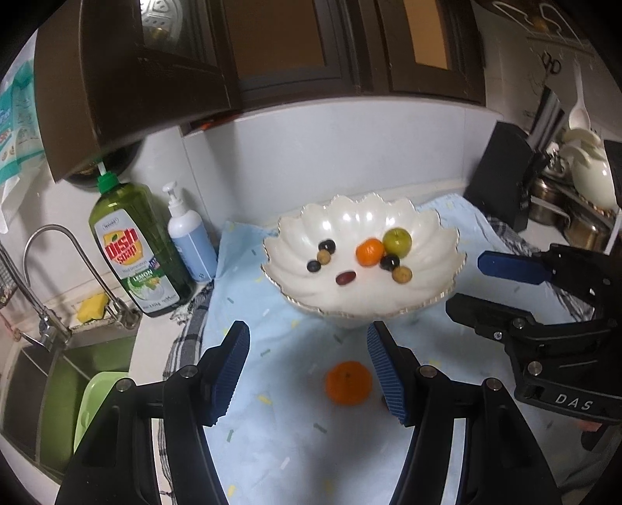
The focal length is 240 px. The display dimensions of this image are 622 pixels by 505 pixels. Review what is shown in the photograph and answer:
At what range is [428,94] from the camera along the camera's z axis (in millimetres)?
402

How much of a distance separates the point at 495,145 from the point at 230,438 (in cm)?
63.9

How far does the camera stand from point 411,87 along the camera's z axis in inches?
15.27

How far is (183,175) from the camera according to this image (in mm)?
340

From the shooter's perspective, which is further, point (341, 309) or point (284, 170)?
point (284, 170)

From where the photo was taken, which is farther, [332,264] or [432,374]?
[332,264]

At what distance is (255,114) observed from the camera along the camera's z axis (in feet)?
1.055

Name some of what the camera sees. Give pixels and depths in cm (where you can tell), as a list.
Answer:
- green apple (397, 241): 33.8 cm
- tap (80, 251)
- black block (502, 171): 33.8 cm
- white scalloped bowl (424, 229): 35.6 cm
- blue pump bottle (193, 243): 34.0 cm
- red grape (345, 278): 33.0 cm

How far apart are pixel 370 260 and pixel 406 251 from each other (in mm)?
61

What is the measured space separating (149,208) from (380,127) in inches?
16.17

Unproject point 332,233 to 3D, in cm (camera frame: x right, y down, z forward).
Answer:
(4.4, -5.5, 42.2)

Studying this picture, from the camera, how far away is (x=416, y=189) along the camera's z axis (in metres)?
0.470

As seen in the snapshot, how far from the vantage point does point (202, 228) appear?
0.352m

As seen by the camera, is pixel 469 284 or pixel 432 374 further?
pixel 469 284

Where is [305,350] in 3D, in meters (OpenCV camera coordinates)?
(-0.003, 0.102, 0.268)

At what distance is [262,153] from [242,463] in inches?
16.72

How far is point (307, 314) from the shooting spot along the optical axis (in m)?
0.310

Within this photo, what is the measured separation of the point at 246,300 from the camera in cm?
35.4
